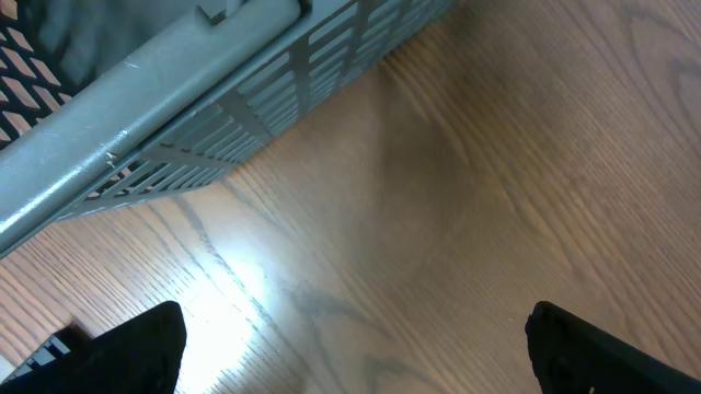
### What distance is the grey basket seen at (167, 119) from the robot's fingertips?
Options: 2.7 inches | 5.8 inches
2.7 inches

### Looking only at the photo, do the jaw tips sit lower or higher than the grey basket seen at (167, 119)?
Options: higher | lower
lower

